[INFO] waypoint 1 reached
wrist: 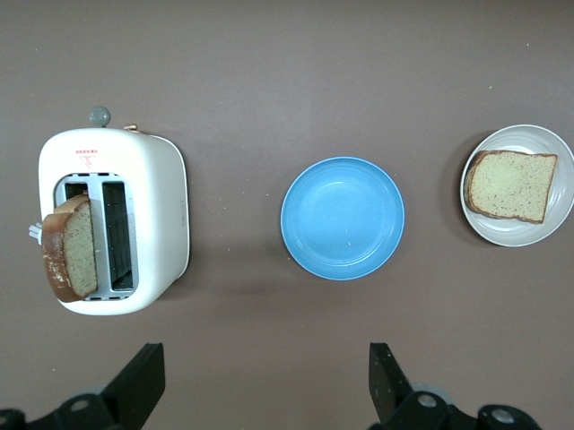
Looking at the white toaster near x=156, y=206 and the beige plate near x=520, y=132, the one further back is the beige plate.
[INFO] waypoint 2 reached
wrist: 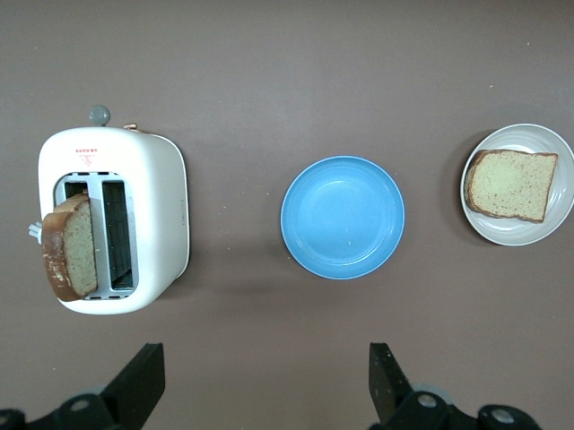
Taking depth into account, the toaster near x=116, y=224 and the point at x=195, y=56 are 28.4 cm apart.
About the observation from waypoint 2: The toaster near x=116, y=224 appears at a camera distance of 42.3 cm.
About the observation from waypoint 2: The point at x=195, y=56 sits 52.9 cm from the camera.
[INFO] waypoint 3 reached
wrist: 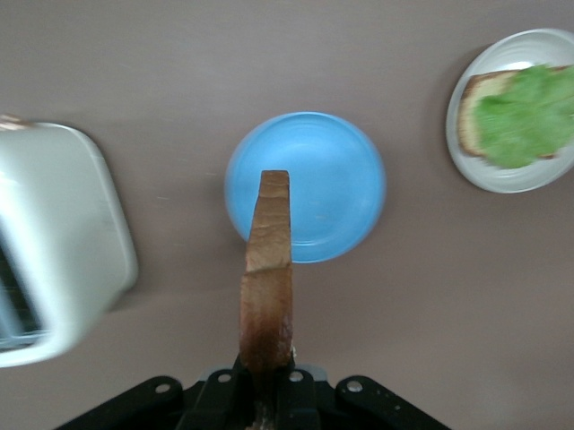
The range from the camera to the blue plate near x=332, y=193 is 46.7 cm.
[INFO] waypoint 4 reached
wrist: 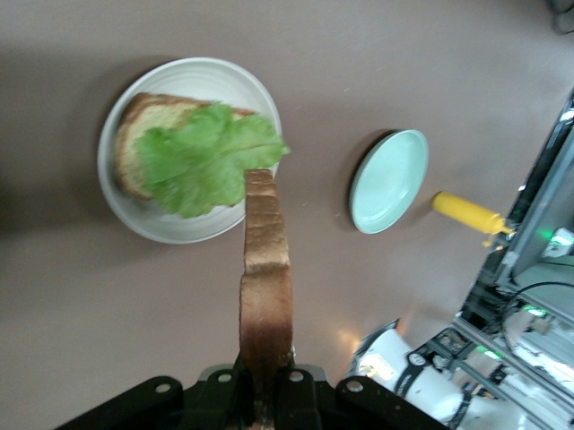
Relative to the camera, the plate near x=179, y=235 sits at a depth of 39.6 cm.
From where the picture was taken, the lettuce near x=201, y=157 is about 34.6 cm away.
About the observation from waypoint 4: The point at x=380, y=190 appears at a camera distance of 64.8 cm.
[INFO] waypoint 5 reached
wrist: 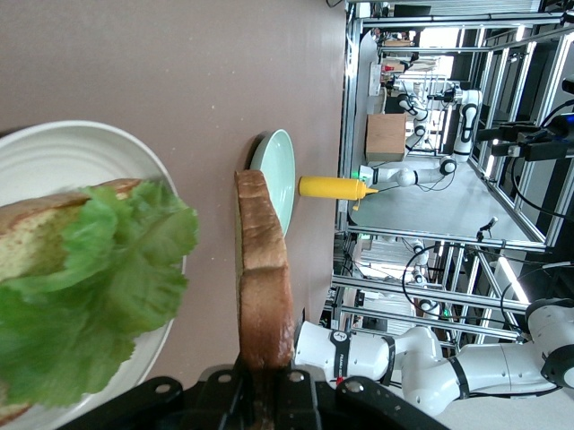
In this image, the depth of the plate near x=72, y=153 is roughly 20.5 cm.
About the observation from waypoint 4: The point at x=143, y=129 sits 31.4 cm from the camera.
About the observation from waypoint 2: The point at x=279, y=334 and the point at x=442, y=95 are 48.1 cm apart.
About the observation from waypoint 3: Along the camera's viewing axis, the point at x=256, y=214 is 17.1 cm out.
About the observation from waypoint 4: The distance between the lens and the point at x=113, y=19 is 28.4 cm.
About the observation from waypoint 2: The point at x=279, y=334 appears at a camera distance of 59.9 cm.
